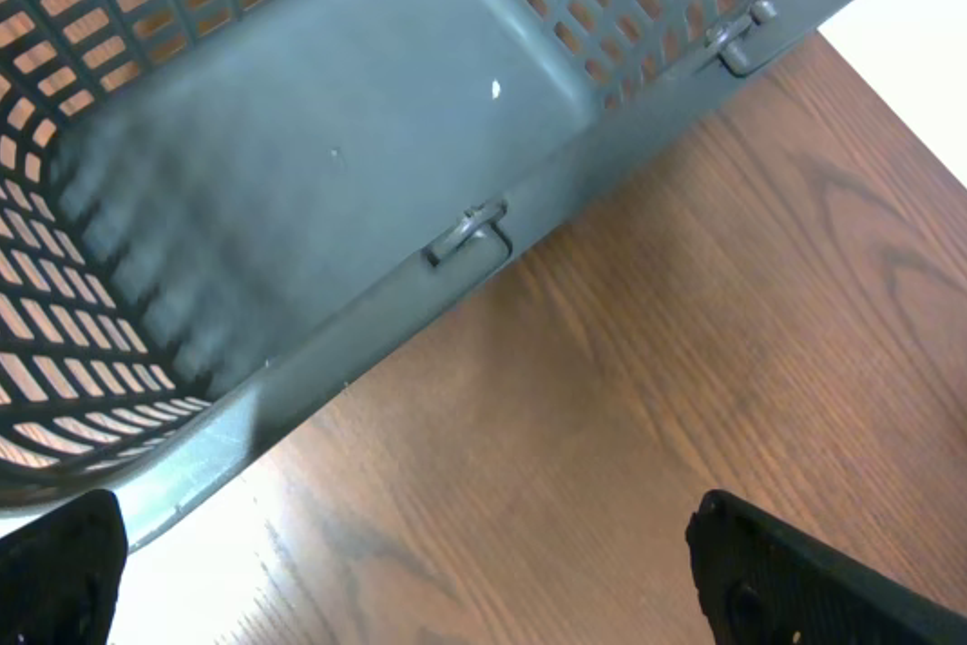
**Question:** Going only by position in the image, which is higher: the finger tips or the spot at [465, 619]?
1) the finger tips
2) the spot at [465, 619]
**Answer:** 1)

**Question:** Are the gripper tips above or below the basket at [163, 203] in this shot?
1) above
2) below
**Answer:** 2)

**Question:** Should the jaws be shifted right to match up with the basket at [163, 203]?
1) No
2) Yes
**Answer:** 1)

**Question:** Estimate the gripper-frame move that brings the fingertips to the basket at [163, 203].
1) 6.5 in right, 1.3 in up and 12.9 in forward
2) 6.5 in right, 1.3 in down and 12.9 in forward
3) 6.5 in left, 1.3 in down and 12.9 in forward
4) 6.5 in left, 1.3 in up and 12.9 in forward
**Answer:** 3)

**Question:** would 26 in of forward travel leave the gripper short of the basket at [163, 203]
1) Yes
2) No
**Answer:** 2)

